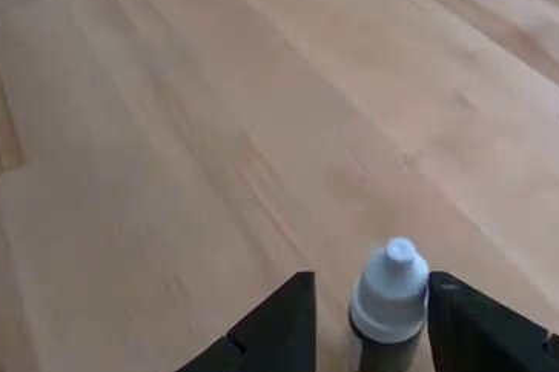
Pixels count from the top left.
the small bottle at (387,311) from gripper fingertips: 5 millimetres
